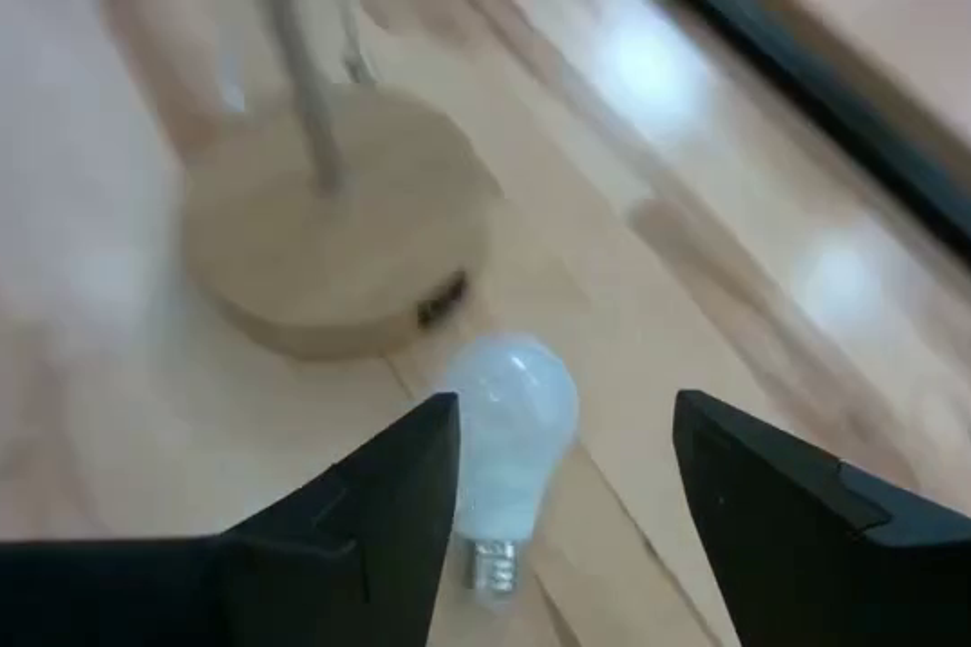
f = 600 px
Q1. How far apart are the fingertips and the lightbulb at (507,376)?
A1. roughly 10.7cm

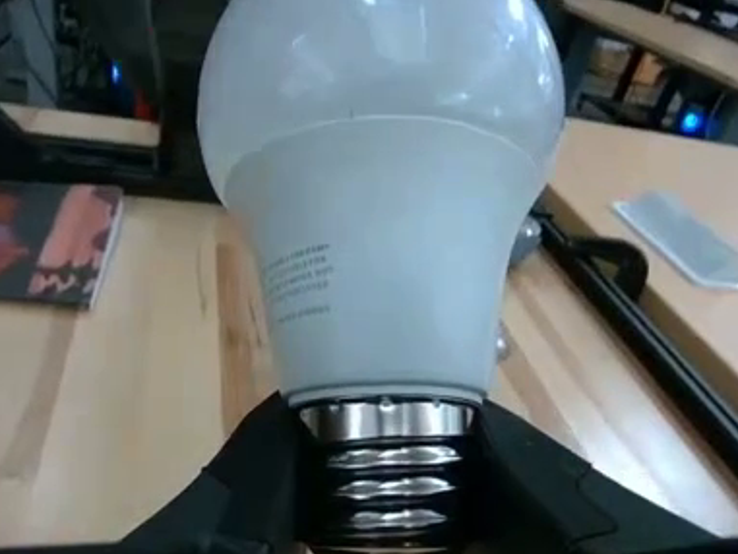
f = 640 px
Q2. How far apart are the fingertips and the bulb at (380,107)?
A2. roughly 5.1cm

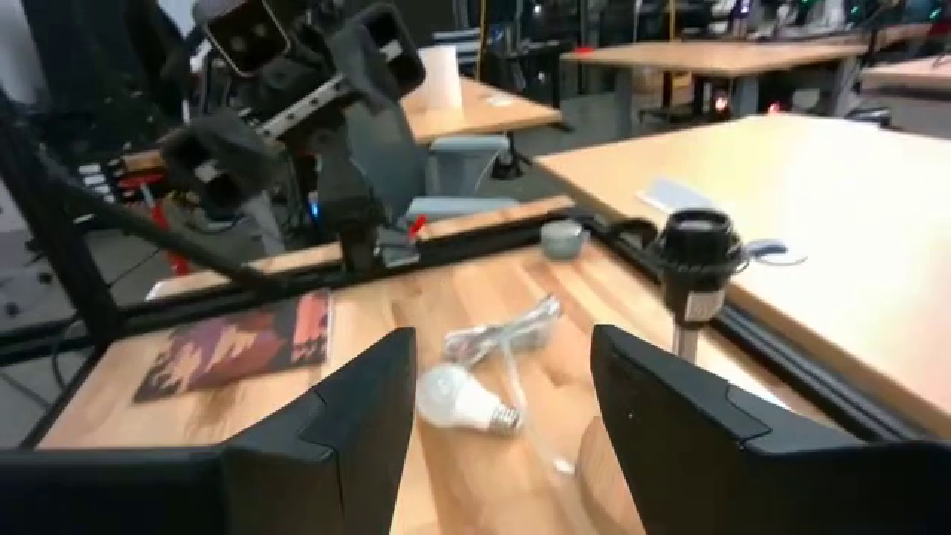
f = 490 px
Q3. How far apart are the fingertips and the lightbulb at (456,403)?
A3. roughly 34.2cm

